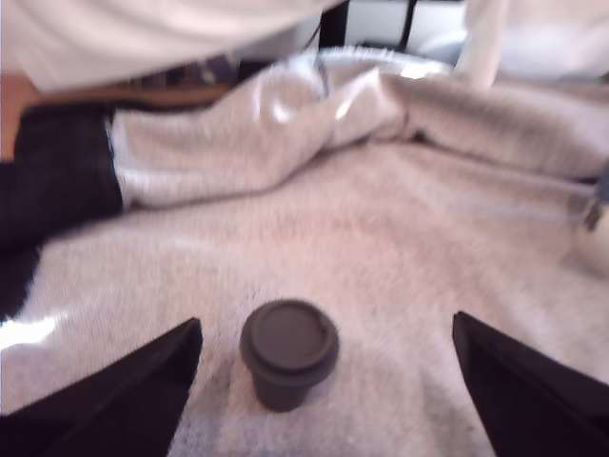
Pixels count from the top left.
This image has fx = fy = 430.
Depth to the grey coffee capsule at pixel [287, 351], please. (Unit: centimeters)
14.5 centimeters
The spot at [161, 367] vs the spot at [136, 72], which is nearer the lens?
The spot at [161, 367]
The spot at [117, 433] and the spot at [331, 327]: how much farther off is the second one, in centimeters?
6.4 centimeters
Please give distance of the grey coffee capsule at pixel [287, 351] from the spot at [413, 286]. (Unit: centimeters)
10.4 centimeters
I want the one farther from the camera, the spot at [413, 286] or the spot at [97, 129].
The spot at [97, 129]
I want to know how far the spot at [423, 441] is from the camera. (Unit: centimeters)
16.4 centimeters
